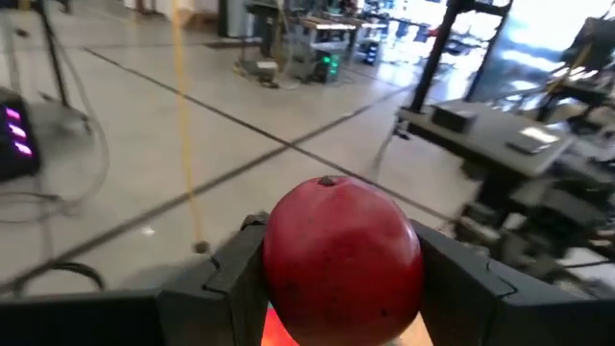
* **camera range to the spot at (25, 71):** 2.6 m
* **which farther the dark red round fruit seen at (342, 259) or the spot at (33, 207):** the spot at (33, 207)
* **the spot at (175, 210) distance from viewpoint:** 1.8 m
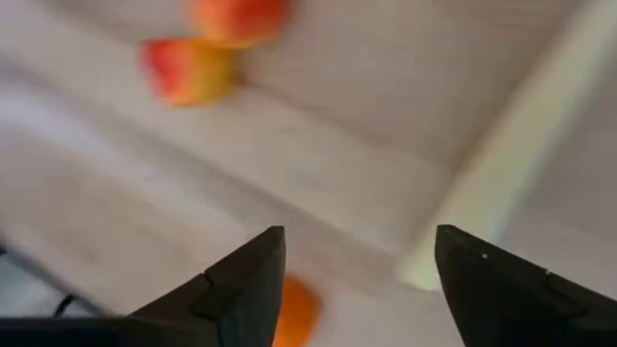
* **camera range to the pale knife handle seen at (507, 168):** 0.1 m
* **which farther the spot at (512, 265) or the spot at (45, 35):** the spot at (45, 35)
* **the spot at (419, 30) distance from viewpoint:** 0.1 m
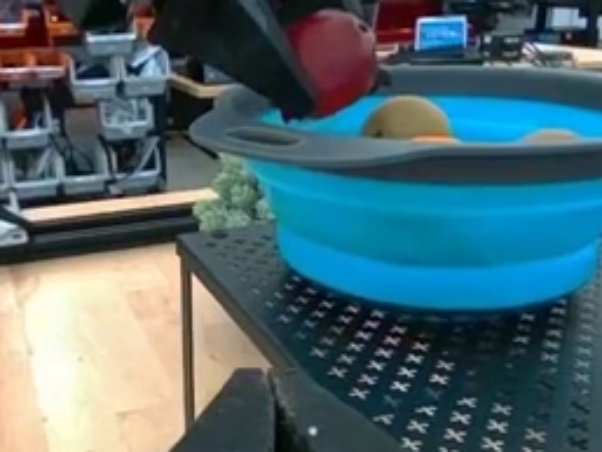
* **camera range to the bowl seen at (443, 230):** 0.3 m
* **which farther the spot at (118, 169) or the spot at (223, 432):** the spot at (118, 169)
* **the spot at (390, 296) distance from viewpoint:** 0.3 m
